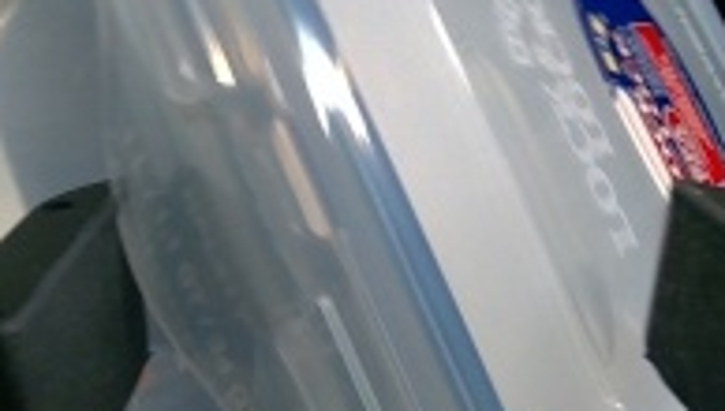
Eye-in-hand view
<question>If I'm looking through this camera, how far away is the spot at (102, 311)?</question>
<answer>9.1 cm</answer>
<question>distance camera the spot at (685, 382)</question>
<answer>9.9 cm</answer>
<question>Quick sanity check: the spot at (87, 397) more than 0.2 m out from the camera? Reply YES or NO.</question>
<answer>NO</answer>
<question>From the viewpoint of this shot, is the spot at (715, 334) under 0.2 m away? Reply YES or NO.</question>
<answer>YES</answer>
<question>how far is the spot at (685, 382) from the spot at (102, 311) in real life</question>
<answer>7.0 cm</answer>
